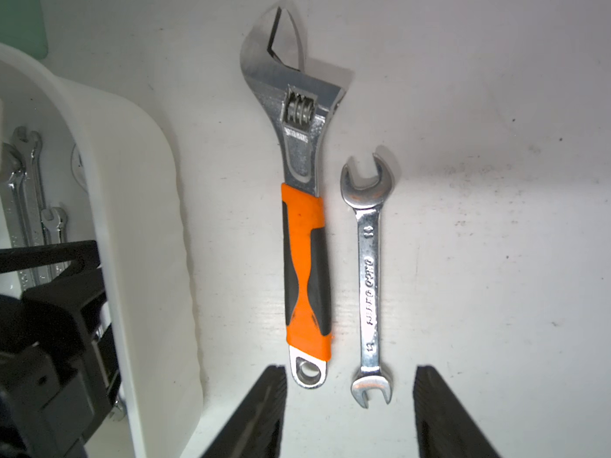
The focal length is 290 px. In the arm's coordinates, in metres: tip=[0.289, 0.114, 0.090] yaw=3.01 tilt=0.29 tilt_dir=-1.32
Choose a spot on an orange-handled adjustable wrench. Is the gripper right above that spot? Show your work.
Orange-handled adjustable wrench: at (304, 250)
Where the gripper would land: (359, 278)
Error right in the image ≈ -0.031 m
Error up in the image ≈ 0.019 m
Image right, in the arm's axes = (cos(yaw), sin(yaw)) = (cos(3.01), sin(3.01)) = (-0.991, 0.131)
Image up, in the arm's axes = (-sin(yaw), cos(yaw)) = (-0.131, -0.991)
Move = error right × image right + error up × image up = -0.031 × (-0.991, 0.131) + 0.019 × (-0.131, -0.991) = (0.028, -0.023) m
Target = tip + move = (0.289, 0.114) + (0.028, -0.023) = (0.317, 0.091) m
Distance to move = √(0.028² + (-0.023)²) = 0.036 m
Lined up (within 0.02 m)? 0.036 ≥ 0.02, so no
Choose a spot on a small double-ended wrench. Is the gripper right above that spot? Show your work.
Small double-ended wrench: at (369, 272)
Where the gripper would land: (359, 278)
Error right in the image ≈ 0.005 m
Error up in the image ≈ 0.005 m
Image right, in the arm's axes = (cos(yaw), sin(yaw)) = (cos(3.01), sin(3.01)) = (-0.991, 0.131)
Image up, in the arm's axes = (-sin(yaw), cos(yaw)) = (-0.131, -0.991)
Move = error right × image right + error up × image up = 0.005 × (-0.991, 0.131) + 0.005 × (-0.131, -0.991) = (-0.006, -0.004) m
Target = tip + move = (0.289, 0.114) + (-0.006, -0.004) = (0.283, 0.110) m
Distance to move = √((-0.006)² + (-0.004)²) = 0.007 m
Lined up (within 0.02 m)? 0.007 < 0.02, so yes
